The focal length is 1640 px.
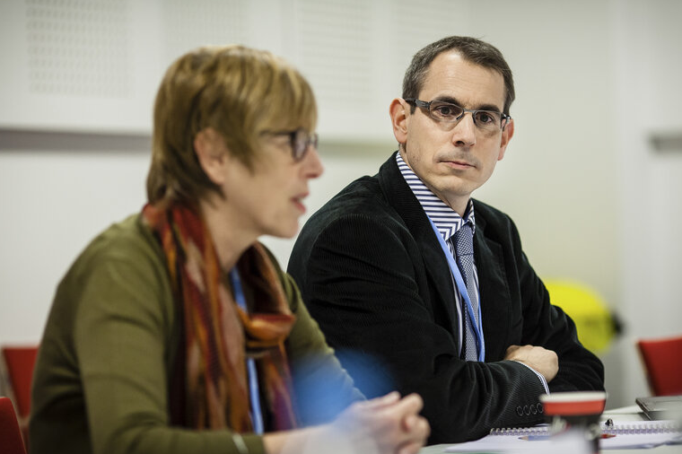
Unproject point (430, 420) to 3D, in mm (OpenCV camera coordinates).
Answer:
(205, 444, 3768)

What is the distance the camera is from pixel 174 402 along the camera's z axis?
2613 mm

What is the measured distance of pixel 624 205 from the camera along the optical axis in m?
10.8

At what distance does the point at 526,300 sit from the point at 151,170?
8.02 ft

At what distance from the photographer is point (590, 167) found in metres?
10.8

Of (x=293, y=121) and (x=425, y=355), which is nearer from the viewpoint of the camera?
(x=293, y=121)

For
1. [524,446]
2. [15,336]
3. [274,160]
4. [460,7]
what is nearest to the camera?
[274,160]

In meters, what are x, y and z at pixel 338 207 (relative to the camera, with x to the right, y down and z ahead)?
(-0.01, -0.05, 4.36)

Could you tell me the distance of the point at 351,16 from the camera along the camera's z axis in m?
9.59

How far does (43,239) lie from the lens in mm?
7546

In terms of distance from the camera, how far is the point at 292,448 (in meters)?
2.35

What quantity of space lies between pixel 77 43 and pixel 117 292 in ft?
17.4

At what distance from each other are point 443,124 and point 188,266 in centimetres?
215

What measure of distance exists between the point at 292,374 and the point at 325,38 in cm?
638

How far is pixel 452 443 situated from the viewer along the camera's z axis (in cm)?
373

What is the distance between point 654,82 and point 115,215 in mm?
4552

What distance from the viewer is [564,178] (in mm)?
10931

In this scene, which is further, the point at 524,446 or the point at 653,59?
the point at 653,59

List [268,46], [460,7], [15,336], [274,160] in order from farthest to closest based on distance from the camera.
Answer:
[460,7]
[268,46]
[15,336]
[274,160]

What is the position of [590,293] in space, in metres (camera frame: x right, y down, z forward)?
(1.54, 0.41, 10.15)

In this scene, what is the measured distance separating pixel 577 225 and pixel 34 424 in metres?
8.47

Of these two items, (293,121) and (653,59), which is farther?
(653,59)

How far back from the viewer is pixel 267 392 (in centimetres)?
294
